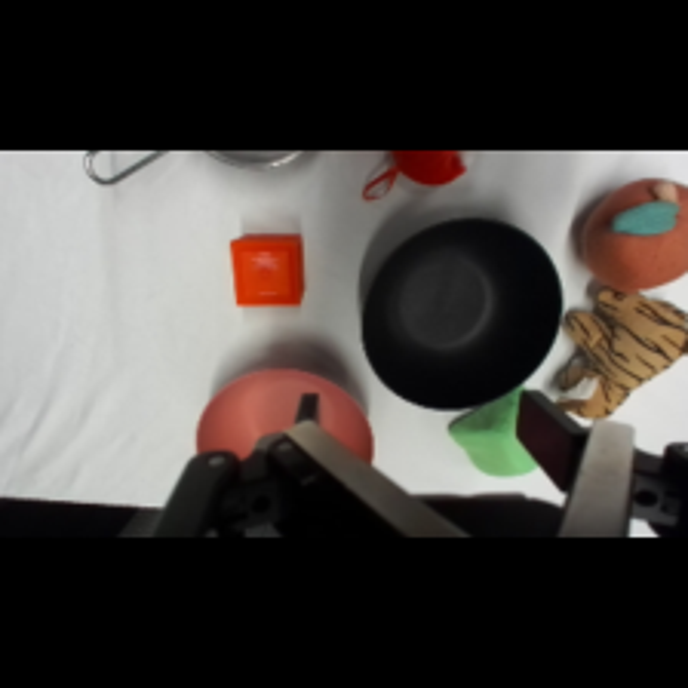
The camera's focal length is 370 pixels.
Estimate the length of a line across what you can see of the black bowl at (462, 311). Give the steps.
Physical size ~ 17.4 cm
Opposite edges: (363, 314), (560, 314)
Apparent size = 560 - 363 = 197 px
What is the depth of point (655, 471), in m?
0.101
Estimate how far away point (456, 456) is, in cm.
45.4
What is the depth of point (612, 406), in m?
0.368
